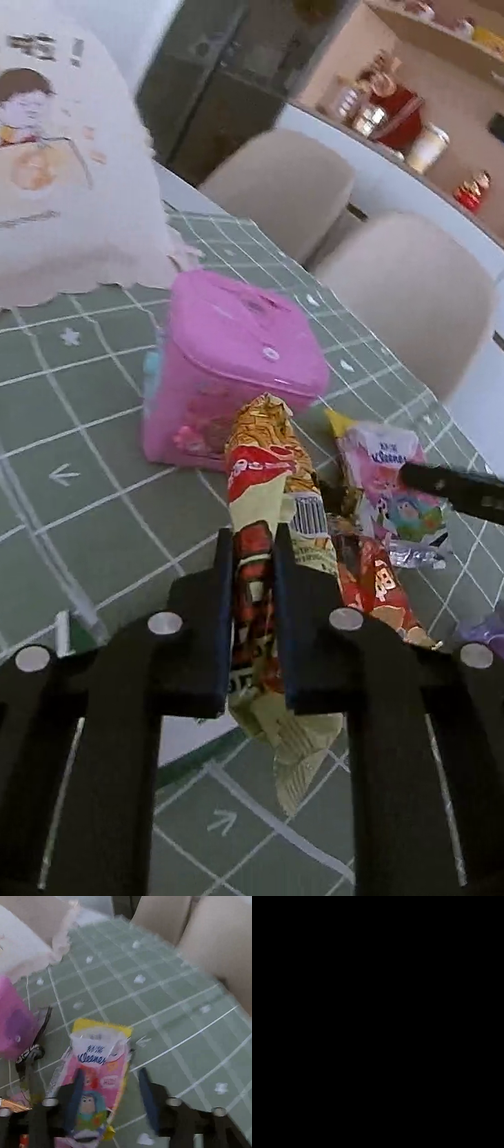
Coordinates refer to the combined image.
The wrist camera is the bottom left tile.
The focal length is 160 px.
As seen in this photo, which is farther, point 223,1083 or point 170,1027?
point 170,1027

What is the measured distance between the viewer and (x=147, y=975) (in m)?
0.242

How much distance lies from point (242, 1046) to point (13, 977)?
42.3 centimetres

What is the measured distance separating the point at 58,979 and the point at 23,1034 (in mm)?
128

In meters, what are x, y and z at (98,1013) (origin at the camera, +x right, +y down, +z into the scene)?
(-0.035, -0.012, 0.205)

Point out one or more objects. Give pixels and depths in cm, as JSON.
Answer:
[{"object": "green checked tablecloth", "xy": [162, 994], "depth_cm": 21.8}, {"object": "pink Kleenex tissue pack", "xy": [96, 1073], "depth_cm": 12.7}]

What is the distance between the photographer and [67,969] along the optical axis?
0.266 metres

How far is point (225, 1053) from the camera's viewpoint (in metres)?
0.165

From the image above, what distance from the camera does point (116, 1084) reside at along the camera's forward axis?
0.383 feet

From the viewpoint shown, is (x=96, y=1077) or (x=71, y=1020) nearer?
(x=96, y=1077)

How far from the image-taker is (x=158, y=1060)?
166 mm

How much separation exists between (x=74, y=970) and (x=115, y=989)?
0.094 metres

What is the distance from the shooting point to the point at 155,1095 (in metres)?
0.084

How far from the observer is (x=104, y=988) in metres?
0.230

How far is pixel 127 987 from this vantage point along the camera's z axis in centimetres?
22.9

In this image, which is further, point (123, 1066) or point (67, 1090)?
point (123, 1066)

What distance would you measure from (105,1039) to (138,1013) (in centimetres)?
7.4

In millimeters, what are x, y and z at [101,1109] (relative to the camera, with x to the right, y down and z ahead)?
(-17, 67, 107)
